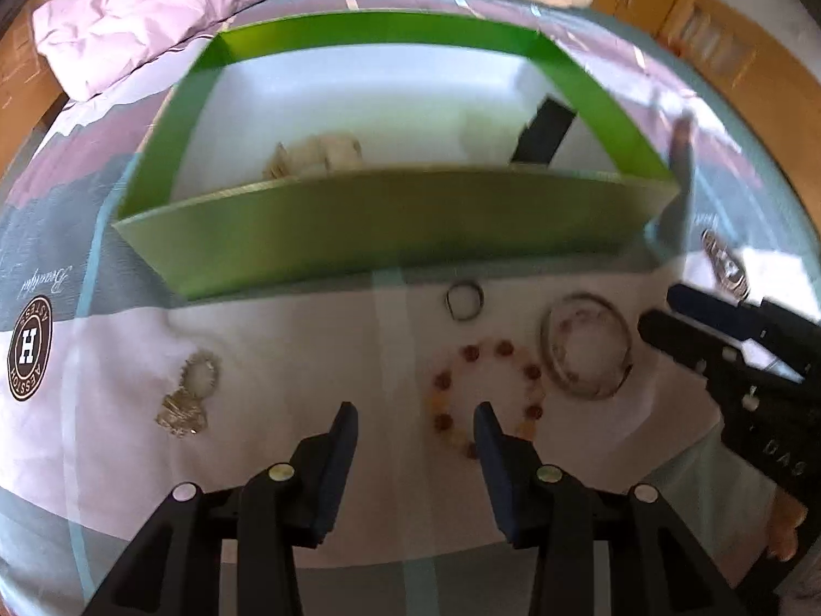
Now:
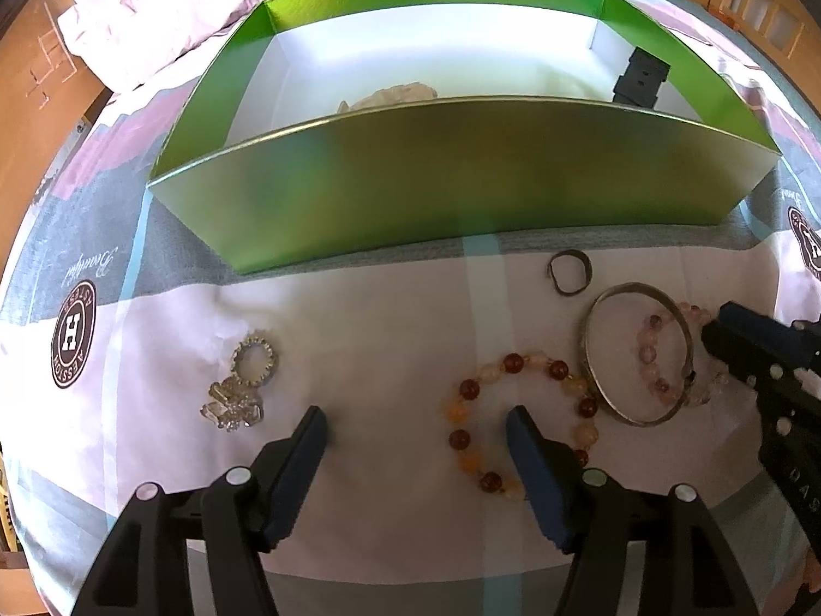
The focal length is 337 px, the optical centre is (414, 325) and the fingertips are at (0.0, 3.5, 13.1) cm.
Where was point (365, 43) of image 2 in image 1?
[307, 78]
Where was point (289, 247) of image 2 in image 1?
[229, 279]
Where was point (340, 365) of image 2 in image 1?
[272, 382]
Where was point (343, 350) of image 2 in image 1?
[274, 369]
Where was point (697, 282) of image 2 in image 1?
[586, 306]
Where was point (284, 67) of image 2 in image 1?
[232, 97]
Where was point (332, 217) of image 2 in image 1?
[267, 257]
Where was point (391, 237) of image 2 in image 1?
[314, 272]
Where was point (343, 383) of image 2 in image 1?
[275, 396]
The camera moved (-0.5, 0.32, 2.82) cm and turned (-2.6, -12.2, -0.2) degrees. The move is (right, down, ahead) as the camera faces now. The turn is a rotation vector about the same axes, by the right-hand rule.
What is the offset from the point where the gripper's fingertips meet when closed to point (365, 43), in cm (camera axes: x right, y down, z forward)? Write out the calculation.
In image 1: (307, 78)
Lens distortion: too large to triangulate
Depth ≈ 19.3 cm
Right of the camera ≈ -3.8 cm
Down from the camera ≈ -22.2 cm
From the fingertips = (right, down, depth) - fingertips = (-3.8, -22.2, 19.3) - (0.0, 3.5, 13.1) = (-3.8, -25.7, 6.2) cm
Would the fingertips close on that exact spot? no
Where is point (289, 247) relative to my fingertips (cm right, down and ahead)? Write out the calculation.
In image 1: (229, 279)
Lens distortion: too large to triangulate
Depth ≈ 12.9 cm
Right of the camera ≈ -5.1 cm
Down from the camera ≈ -3.2 cm
From the fingertips = (right, down, depth) - fingertips = (-5.1, -3.2, 12.9) - (0.0, 3.5, 13.1) = (-5.1, -6.7, -0.2) cm
Would the fingertips close on that exact spot? no
